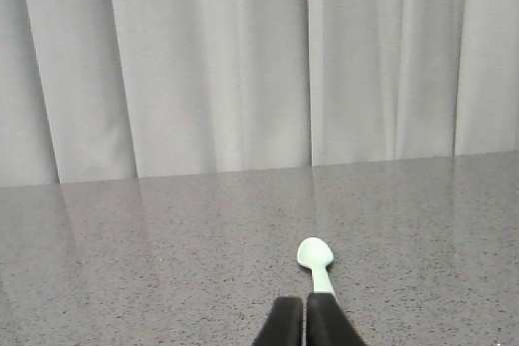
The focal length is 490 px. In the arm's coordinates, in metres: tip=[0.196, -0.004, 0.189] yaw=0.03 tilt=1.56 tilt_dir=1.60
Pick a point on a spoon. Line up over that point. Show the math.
Spoon: pixel (315, 256)
Spot straight below the gripper: below the image
Gap right in the image ~ 0.017 m
Gap up in the image ~ 0.288 m
Image right, in the arm's axes = (cos(yaw), sin(yaw)) = (cos(0.03), sin(0.03)) = (1.000, 0.030)
Image up, in the arm's axes = (-sin(yaw), cos(yaw)) = (-0.030, 1.000)
Move = gap right * image right + gap up * image up = 0.017 * (1.000, 0.030) + 0.288 * (-0.030, 1.000) = (0.008, 0.289) m
Goal = tip + move = (0.196, -0.004) + (0.008, 0.289) = (0.204, 0.285) m
Distance to move = sqrt(0.008**2 + 0.289**2) = 0.289 m
Lined up before the move (within 0.02 m)? 0.289 >= 0.02, so no
